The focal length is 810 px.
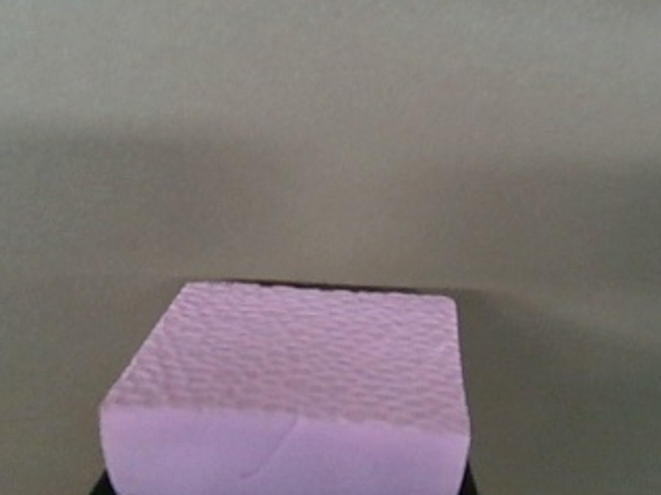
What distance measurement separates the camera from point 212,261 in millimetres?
192

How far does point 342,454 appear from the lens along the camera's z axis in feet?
0.418

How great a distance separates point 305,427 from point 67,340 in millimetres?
91

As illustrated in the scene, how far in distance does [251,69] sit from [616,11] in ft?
0.279

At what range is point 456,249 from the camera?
193 mm

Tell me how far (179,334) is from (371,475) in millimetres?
48

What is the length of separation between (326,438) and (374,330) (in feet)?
0.124

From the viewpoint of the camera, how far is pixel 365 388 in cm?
13.7

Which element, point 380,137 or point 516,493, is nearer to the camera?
point 380,137

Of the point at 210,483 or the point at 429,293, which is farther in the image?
the point at 429,293

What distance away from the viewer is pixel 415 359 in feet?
0.490

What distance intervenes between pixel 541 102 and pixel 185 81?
8.3cm

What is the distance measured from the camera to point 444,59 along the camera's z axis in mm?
182

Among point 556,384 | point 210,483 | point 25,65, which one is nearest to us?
point 210,483

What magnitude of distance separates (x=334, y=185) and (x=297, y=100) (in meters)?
0.022

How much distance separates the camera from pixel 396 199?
7.46 inches

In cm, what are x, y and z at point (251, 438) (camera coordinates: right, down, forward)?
(-1.2, 3.0, 12.8)

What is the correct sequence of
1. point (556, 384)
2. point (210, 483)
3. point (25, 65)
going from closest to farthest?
point (210, 483) < point (25, 65) < point (556, 384)

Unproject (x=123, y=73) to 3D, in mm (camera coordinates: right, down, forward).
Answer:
(-47, -40, 181)

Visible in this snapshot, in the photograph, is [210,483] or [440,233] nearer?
[210,483]

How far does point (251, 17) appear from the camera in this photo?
0.179 meters

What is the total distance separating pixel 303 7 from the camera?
17.9cm

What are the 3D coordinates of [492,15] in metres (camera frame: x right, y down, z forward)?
(0.037, -0.053, 0.180)
